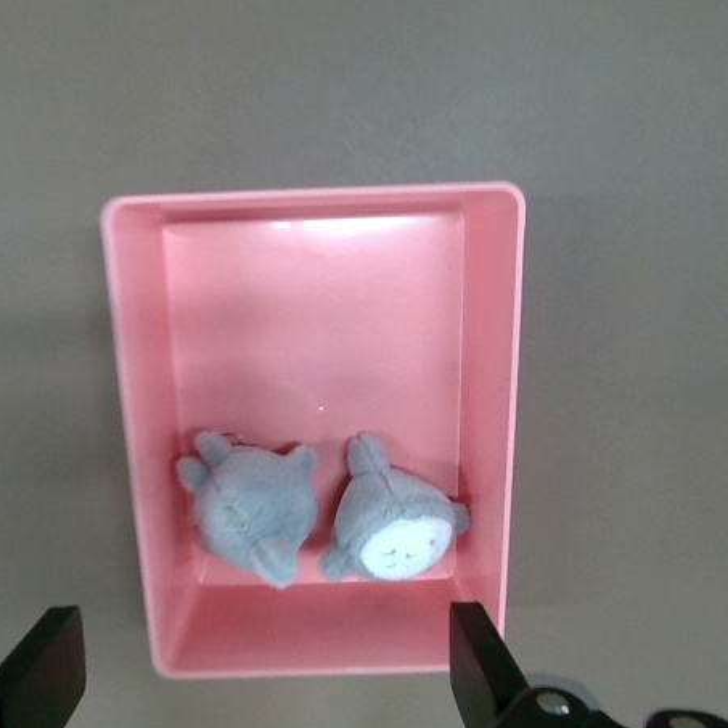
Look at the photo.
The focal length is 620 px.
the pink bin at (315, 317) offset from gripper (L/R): Right: 20 millimeters.
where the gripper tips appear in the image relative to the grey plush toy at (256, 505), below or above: Below.
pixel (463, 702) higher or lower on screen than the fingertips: Lower.
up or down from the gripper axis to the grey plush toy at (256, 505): Down.
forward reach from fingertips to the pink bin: 313 millimeters.
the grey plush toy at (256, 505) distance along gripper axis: 265 millimeters.
